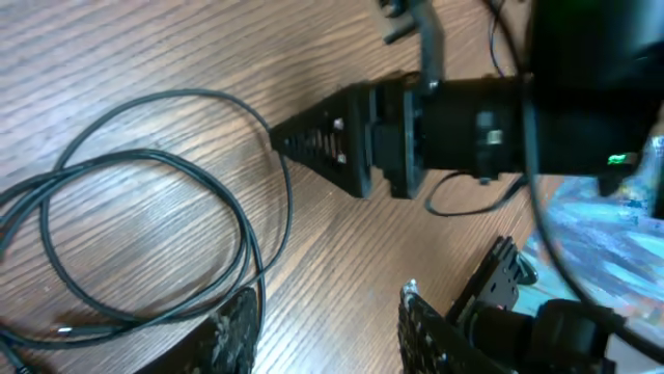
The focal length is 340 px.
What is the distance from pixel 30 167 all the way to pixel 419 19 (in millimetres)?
257

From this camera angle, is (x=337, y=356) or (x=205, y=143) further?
(x=337, y=356)

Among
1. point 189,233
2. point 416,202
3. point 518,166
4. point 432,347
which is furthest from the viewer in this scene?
point 416,202

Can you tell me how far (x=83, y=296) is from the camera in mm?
224

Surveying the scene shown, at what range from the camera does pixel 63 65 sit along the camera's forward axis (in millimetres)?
229

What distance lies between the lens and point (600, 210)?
0.818 m

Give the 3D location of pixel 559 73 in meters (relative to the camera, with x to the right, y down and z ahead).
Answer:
(0.102, -0.052, 0.151)

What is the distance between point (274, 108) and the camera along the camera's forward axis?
31.6 centimetres

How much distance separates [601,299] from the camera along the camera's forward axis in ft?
3.119

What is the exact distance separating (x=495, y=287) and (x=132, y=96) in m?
0.465

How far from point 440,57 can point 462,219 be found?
1.046ft

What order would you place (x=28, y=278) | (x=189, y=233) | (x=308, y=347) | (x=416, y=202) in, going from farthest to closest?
(x=416, y=202), (x=308, y=347), (x=189, y=233), (x=28, y=278)

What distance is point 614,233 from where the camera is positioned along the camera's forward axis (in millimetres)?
823

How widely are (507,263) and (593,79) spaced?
0.401m

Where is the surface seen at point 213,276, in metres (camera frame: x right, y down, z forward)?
(-0.098, 0.073, 0.274)

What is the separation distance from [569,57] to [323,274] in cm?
26.1

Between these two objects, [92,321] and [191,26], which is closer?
[92,321]

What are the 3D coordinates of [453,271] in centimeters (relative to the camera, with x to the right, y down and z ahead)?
(16.1, 11.2, 44.8)

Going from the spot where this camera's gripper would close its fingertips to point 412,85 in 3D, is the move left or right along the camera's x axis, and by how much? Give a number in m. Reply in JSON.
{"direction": "right", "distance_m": 0.042}

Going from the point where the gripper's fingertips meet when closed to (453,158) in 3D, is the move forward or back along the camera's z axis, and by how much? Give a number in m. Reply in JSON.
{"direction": "forward", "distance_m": 0.100}

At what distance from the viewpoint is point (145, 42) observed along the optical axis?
10.18 inches

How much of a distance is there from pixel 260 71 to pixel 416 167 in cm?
19.0

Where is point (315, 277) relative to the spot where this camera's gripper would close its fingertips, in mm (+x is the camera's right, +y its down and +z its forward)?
(-16, 54, 233)

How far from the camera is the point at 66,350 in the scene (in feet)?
0.718

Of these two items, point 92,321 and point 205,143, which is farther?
point 205,143

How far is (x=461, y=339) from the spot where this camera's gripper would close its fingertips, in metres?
0.040

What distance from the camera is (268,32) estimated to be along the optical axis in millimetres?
318
